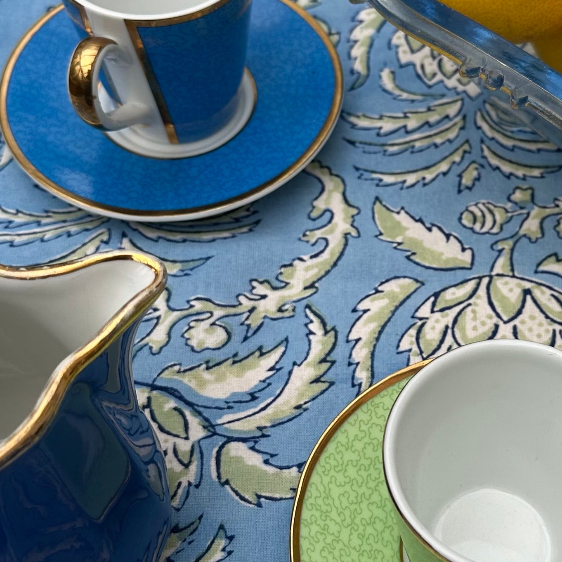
I need the width of the blue saucer with gold rim @ (175, 180). Close to 5 inches.
Of the teacup and saucer set @ (505, 553) and the blue saucer with gold rim @ (175, 180), which one is farther from the camera? Looks like the blue saucer with gold rim.
Compute the depth of the green teacup @ (530, 491) in camera coordinates. About 16 inches.
